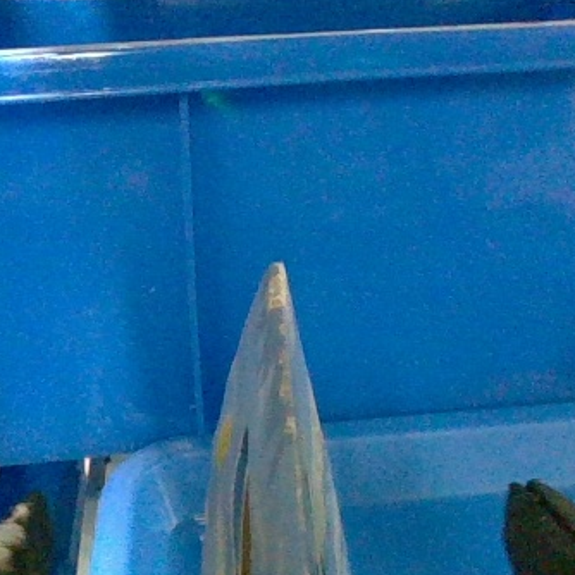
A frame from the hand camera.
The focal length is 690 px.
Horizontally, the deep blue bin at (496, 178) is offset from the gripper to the right.
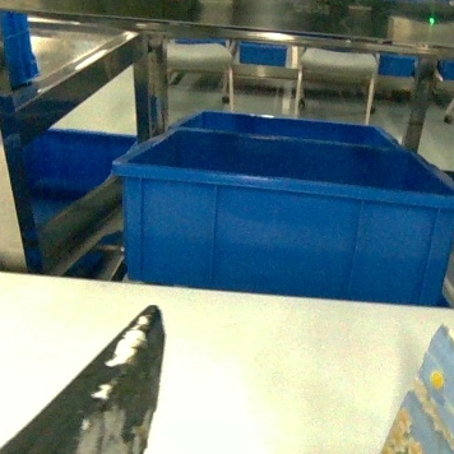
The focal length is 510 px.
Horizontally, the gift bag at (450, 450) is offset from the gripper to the right.
